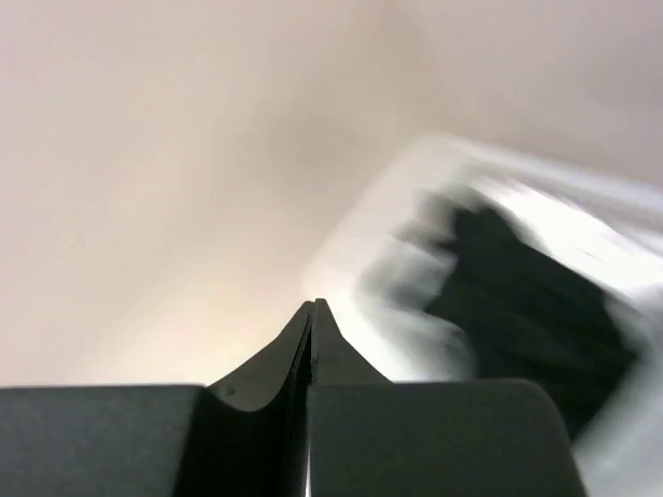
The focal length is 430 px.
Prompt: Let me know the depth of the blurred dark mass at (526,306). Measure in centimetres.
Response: 36.3

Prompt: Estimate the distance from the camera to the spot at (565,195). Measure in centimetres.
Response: 39.7

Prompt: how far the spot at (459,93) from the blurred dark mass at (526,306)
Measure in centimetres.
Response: 23.0

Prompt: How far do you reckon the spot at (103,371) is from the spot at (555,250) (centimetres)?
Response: 53.3

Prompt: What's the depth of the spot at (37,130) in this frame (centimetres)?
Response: 36.7

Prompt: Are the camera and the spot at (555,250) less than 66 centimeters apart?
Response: Yes

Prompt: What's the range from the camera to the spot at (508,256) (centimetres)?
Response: 39.8

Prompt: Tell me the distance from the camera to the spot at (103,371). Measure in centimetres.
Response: 52.5

